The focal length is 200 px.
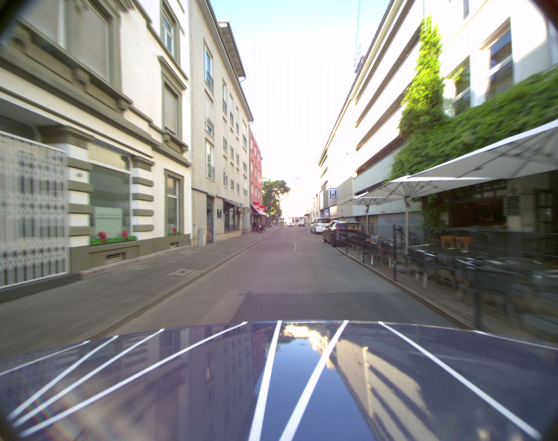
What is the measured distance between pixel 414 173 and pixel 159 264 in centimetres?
1026

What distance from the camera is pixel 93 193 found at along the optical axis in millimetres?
5268

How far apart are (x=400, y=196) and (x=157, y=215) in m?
8.65

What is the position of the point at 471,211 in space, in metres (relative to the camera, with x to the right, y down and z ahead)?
(8.16, -0.47, 8.37)

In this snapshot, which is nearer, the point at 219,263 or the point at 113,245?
the point at 113,245

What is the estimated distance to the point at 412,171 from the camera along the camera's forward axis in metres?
7.76

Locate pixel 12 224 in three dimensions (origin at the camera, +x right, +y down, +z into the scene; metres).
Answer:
(-4.93, 0.04, 3.61)

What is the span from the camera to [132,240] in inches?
254

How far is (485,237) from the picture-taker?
6626mm

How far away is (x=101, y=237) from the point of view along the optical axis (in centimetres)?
551

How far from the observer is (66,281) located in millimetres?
4376

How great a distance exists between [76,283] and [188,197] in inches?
238

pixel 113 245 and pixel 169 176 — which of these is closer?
pixel 113 245

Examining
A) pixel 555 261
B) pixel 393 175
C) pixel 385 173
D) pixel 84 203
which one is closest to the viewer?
pixel 84 203

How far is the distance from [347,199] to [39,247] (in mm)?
23283

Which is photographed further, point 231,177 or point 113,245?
point 231,177

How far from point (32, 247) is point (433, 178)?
305 inches

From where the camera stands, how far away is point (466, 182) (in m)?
3.64

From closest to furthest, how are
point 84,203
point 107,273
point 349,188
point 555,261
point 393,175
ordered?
point 84,203 → point 107,273 → point 555,261 → point 393,175 → point 349,188

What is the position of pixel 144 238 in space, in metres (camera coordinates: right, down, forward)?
(-4.72, 0.55, 6.82)

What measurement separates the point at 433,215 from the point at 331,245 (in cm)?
502

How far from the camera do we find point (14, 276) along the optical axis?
3628 mm

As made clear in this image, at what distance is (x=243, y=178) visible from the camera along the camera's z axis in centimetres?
2095
